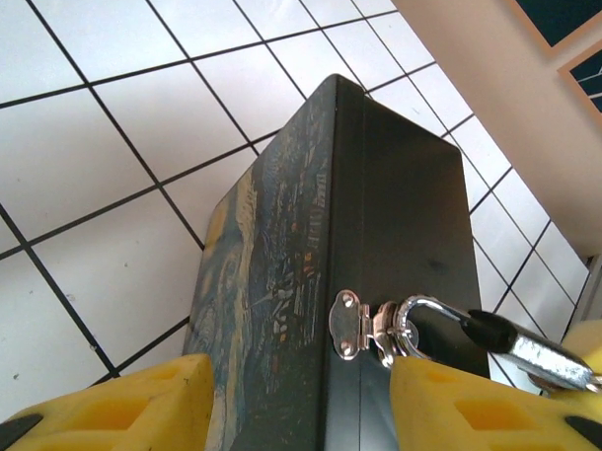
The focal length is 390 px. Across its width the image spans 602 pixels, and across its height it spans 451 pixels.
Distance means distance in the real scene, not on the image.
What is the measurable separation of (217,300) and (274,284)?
0.077 meters

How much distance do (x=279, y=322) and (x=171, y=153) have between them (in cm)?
22.2

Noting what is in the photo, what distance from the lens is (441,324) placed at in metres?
0.153

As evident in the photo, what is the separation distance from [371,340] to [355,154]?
0.078m

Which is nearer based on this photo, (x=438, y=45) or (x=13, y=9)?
(x=13, y=9)

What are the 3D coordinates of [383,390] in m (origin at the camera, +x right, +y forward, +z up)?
(0.027, 0.125, -0.053)

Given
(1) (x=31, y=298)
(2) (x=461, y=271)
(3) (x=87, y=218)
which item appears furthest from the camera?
(3) (x=87, y=218)

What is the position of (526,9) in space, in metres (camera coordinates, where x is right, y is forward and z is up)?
(0.322, 0.562, 0.309)

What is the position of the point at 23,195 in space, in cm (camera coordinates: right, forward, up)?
(-18.7, 25.8, 2.0)

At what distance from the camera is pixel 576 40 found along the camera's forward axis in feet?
1.777

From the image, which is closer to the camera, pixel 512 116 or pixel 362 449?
pixel 362 449

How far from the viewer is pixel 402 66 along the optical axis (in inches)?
21.88

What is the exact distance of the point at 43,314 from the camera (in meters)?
0.239

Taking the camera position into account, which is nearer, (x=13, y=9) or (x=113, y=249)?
(x=113, y=249)

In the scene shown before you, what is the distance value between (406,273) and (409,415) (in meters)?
0.083

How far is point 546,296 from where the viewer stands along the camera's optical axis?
51.6cm

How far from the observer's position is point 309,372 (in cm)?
12.3

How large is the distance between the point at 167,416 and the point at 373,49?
557 mm

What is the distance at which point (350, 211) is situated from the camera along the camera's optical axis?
152 mm

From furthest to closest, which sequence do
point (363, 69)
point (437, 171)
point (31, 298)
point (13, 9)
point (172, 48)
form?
1. point (363, 69)
2. point (172, 48)
3. point (13, 9)
4. point (31, 298)
5. point (437, 171)

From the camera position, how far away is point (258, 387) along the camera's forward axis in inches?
5.89

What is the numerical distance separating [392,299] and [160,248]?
0.659 feet

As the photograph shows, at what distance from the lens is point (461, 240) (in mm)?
187
